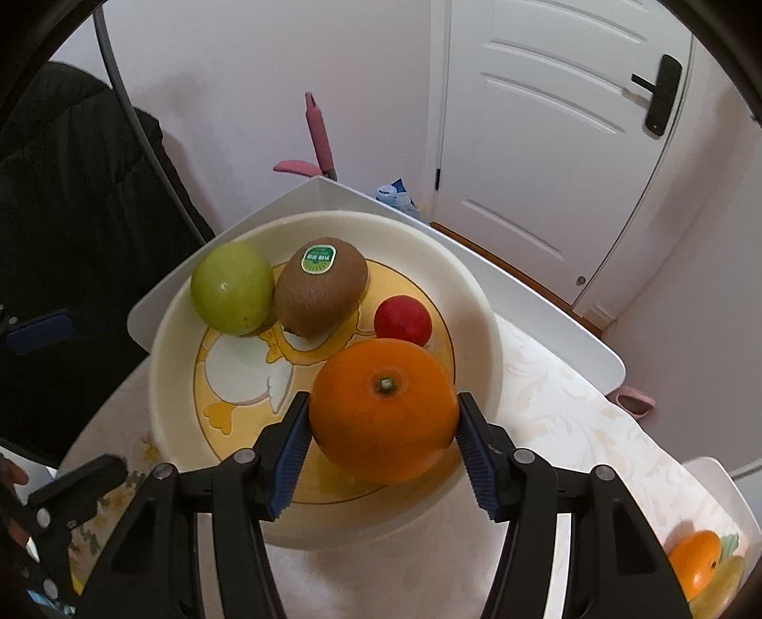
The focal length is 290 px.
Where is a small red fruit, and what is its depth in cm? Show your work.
Pixel: (403, 320)
Edge pixels: (375, 313), (432, 324)
Apparent size = sqrt((432 - 375)**2 + (324 - 313)**2) = 58 px
Real size ~ 3.1 cm
Distance = focal length * real size / apparent size = 290 * 3.1 / 58 = 15.5 cm
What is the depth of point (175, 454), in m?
0.108
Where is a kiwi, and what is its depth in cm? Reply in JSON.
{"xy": [322, 288], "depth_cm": 15.2}
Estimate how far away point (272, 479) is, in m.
0.068
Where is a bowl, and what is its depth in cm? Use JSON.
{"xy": [481, 305], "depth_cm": 14.9}
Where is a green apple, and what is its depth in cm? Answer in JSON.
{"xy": [234, 288], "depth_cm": 14.2}
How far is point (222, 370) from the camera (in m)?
0.160
